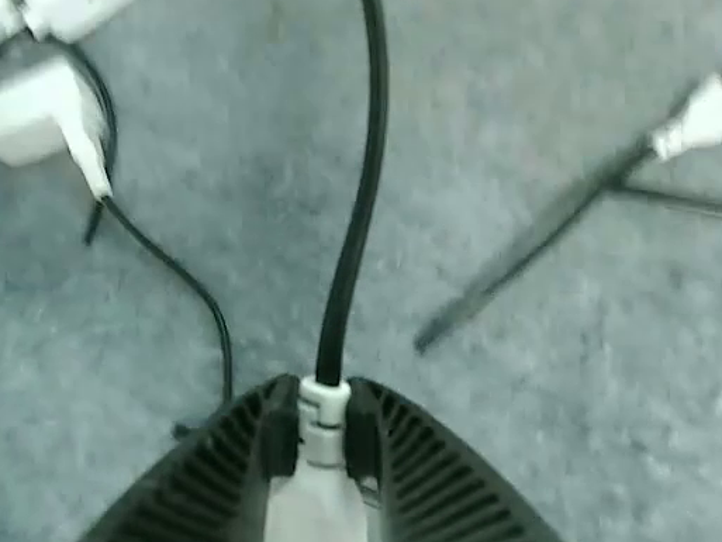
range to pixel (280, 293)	10 inches.
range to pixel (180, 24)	12 inches.
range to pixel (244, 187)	11 inches.
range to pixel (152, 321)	11 inches.
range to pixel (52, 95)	11 inches.
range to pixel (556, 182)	10 inches.
